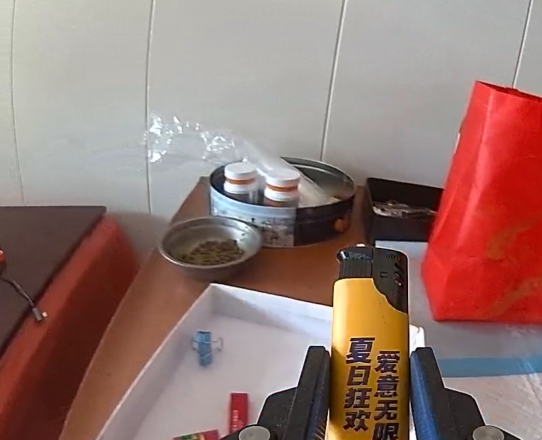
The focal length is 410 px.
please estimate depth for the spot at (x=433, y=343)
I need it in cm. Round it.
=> about 45 centimetres
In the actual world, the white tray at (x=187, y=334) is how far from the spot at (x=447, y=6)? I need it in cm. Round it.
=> about 76 centimetres
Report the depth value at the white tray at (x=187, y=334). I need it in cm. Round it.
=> about 43 centimetres
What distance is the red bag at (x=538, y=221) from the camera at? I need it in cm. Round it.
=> about 39 centimetres
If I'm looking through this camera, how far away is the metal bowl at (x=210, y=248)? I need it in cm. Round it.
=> about 62 centimetres
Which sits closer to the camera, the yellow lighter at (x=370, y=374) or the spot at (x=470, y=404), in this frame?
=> the spot at (x=470, y=404)
